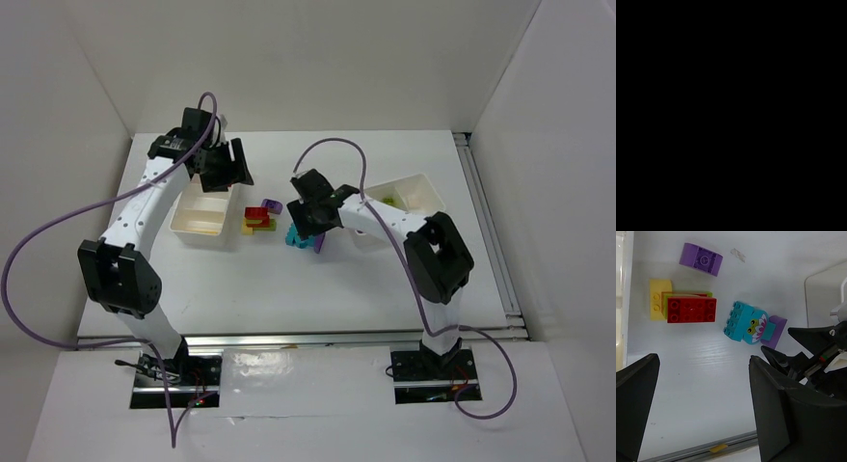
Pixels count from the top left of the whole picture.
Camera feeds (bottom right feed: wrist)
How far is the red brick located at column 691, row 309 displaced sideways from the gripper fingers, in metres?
Left by 0.02 metres

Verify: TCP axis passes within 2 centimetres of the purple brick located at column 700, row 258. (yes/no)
No

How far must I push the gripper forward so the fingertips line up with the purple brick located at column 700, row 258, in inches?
8 inches

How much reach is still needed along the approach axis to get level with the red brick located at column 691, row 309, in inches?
4 inches

